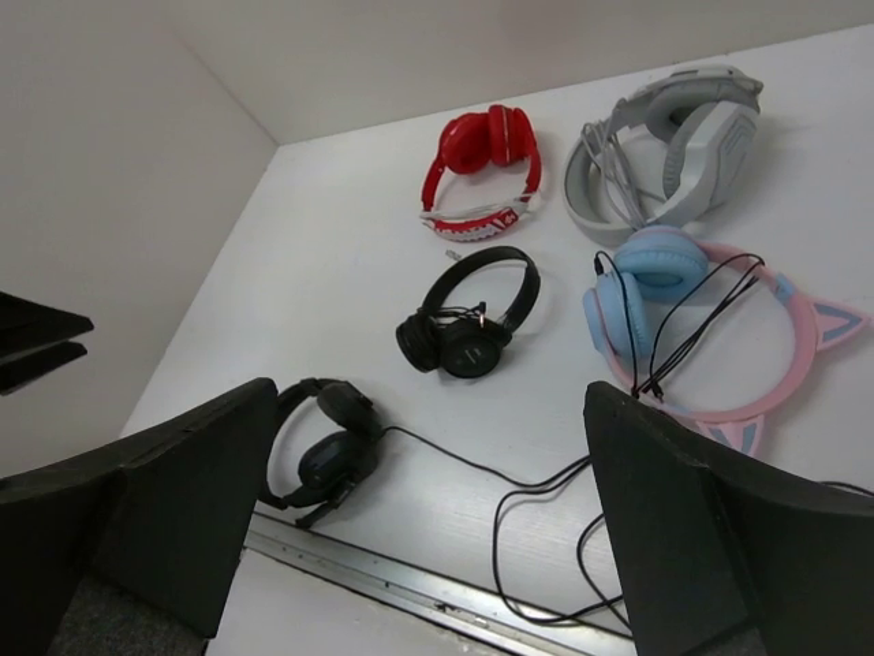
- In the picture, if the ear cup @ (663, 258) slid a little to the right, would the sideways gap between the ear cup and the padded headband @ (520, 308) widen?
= yes
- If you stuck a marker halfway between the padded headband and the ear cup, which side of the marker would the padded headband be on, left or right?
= left
